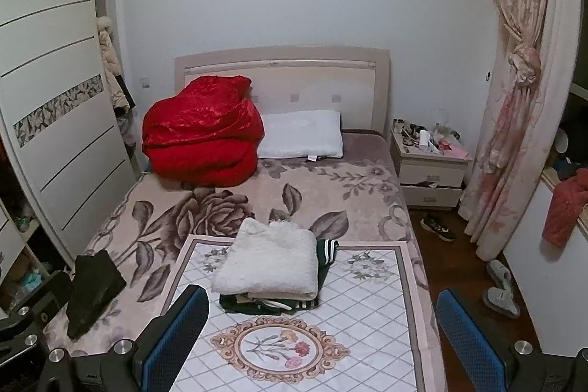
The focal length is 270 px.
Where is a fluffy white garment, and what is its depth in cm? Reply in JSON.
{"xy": [270, 260], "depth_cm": 74.2}
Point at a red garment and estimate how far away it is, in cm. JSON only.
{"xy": [203, 135], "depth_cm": 109.7}
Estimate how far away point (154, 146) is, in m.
1.062
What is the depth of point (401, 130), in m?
1.671
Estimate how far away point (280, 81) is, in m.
1.470
